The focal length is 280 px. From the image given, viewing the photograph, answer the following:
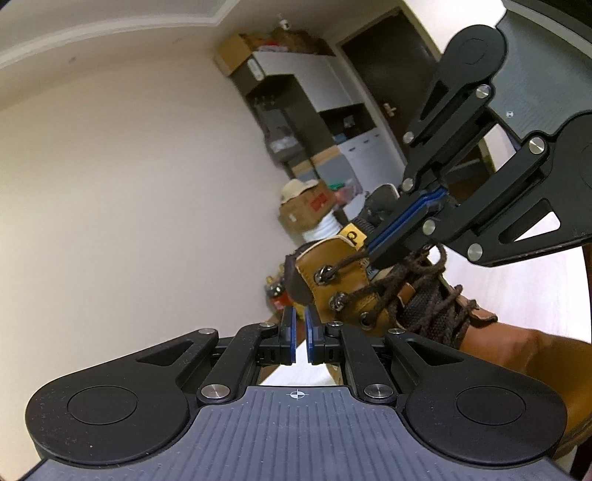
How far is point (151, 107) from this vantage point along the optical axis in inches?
68.54

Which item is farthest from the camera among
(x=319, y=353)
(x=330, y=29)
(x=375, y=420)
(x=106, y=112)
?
(x=330, y=29)

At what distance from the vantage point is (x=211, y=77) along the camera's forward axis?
7.014ft

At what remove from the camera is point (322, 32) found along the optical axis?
9.078 feet

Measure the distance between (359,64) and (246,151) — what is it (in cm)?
201.0

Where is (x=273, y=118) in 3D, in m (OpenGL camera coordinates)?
(-0.208, 1.166, -2.475)

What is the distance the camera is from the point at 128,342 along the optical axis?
1.419 m

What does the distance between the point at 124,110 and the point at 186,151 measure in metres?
0.601

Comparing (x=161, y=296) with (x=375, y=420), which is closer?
(x=375, y=420)

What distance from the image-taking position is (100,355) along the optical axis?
4.166ft

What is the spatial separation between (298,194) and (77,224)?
163.3 cm

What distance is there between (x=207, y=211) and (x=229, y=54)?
1.544 metres

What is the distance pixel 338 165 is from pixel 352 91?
114.3 cm

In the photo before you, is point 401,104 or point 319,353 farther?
point 401,104

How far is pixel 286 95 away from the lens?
2459 millimetres

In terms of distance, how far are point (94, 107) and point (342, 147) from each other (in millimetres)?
2158

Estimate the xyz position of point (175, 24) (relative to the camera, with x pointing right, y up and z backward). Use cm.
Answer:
(-94.3, 171.1, -154.1)

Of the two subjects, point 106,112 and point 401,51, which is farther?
point 401,51

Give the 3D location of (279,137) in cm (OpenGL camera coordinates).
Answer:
(-14.6, 93.5, -237.9)

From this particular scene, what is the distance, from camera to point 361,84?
3037 mm

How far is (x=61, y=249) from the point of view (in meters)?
1.219

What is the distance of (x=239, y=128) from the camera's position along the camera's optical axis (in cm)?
225.2

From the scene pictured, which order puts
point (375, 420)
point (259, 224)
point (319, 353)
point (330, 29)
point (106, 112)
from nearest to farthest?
point (375, 420), point (319, 353), point (106, 112), point (259, 224), point (330, 29)
